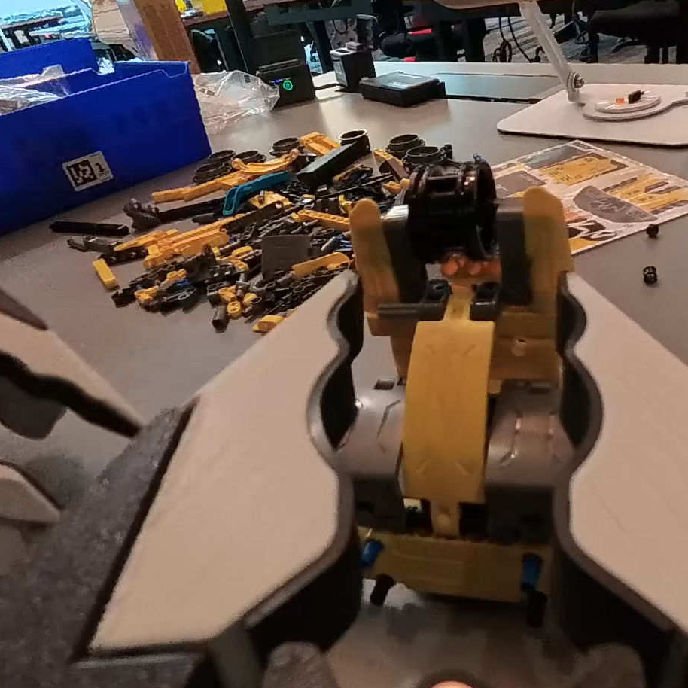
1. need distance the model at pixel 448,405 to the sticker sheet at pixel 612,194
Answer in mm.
approximately 318 mm
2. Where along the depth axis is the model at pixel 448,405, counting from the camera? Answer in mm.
approximately 165 mm
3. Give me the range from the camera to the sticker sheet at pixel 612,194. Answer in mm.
approximately 407 mm
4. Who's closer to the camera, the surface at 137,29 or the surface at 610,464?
the surface at 610,464
